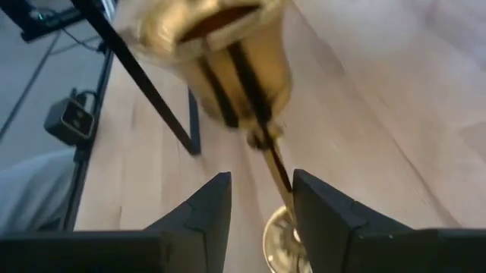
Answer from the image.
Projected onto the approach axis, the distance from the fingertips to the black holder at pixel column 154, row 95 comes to 10.3 cm.
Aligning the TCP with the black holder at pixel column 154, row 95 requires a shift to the left.
